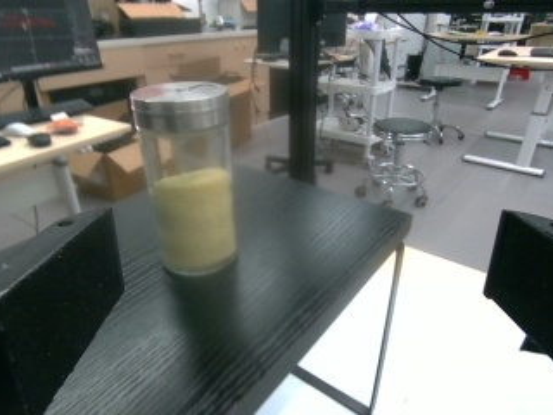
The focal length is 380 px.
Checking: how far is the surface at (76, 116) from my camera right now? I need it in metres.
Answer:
Roughly 1.47 metres.
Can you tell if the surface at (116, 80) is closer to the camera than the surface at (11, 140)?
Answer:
No.
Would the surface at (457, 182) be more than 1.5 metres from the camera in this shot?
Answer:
Yes.
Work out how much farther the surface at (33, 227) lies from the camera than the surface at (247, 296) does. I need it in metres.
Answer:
Roughly 1.72 metres.
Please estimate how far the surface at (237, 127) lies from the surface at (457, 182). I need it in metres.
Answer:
Roughly 1.56 metres.
